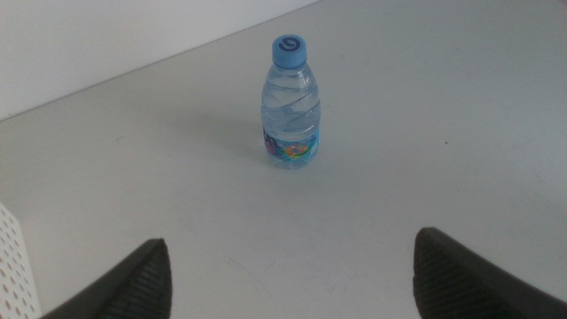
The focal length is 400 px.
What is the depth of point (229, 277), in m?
0.406
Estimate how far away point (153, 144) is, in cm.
51.8
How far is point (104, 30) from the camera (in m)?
0.544
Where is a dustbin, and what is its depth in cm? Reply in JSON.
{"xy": [13, 260], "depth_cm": 39.3}
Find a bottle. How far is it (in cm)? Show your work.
Position in the image: (291, 105)
Endpoints: (261, 101), (319, 101)
Size in pixels = 319 − 261 = 58 px
Real size ≈ 6.1 cm
Distance = focal length × real size / size in pixels = 400 × 6.1 / 58 = 42.1 cm
